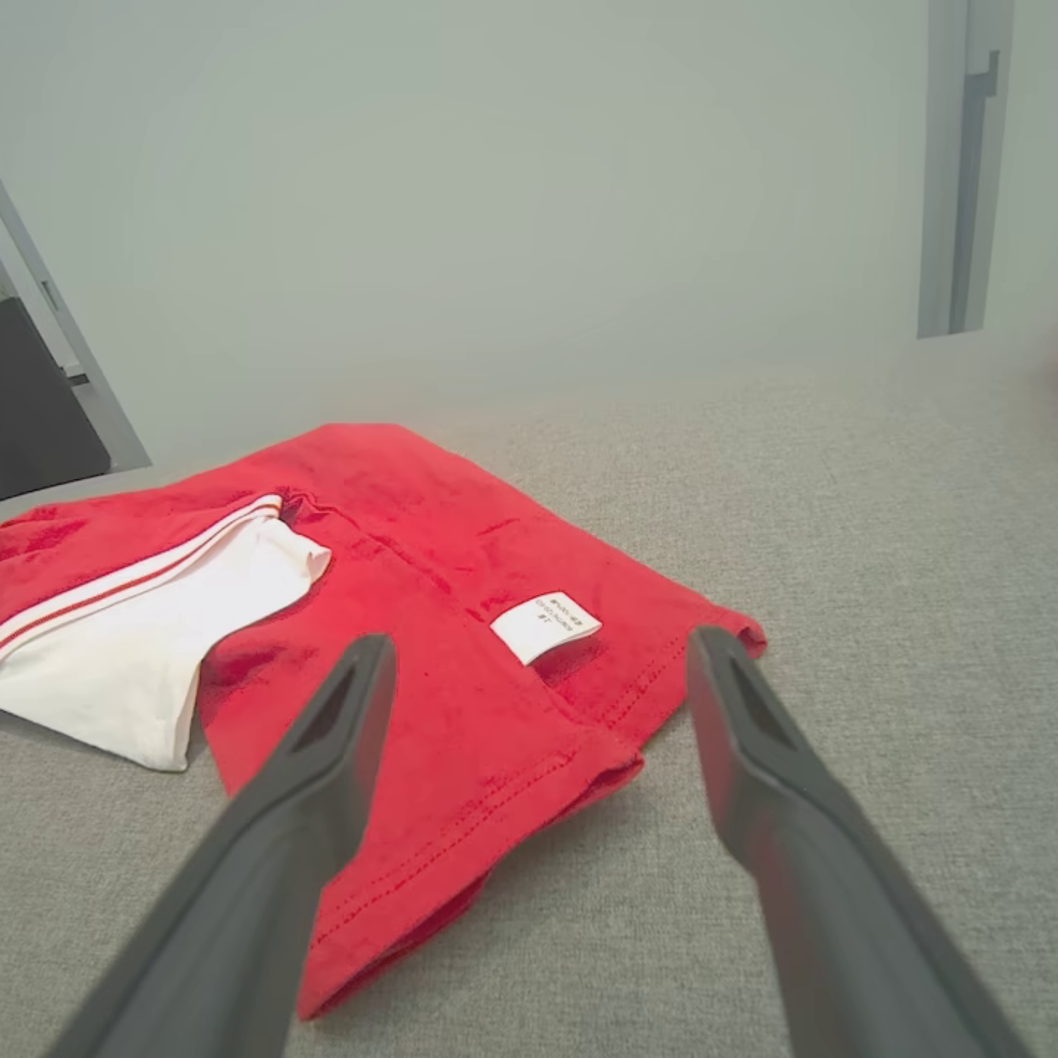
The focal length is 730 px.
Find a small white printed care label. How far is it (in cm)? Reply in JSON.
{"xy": [548, 622], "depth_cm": 24.4}
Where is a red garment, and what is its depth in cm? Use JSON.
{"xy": [515, 736], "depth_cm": 20.8}
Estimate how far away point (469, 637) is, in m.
0.25
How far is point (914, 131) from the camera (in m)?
0.64
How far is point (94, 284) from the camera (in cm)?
83.9
